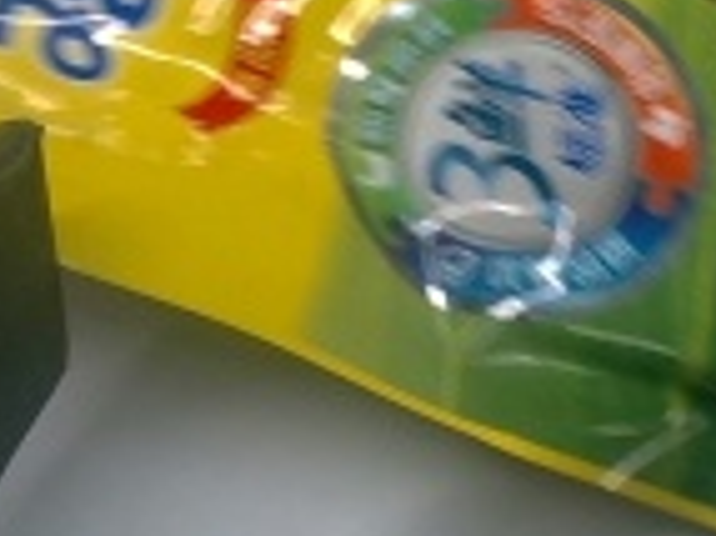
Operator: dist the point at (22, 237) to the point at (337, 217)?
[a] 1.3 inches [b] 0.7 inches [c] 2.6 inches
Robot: [a]
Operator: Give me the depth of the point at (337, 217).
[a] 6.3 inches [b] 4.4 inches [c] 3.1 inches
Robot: [b]
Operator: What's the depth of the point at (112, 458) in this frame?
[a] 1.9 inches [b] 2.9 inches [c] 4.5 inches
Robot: [c]
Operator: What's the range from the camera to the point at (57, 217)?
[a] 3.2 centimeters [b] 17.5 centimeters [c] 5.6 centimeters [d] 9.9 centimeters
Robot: [d]
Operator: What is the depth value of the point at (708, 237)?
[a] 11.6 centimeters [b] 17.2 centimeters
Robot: [a]
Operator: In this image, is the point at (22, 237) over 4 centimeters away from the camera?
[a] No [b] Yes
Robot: [b]
